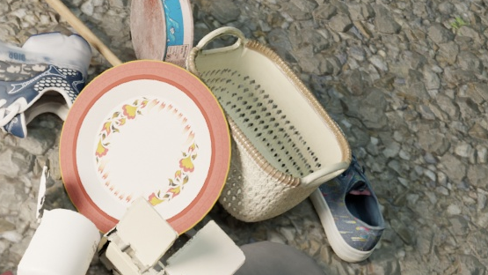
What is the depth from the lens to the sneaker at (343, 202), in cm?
113.8
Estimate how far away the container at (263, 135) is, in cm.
107.9
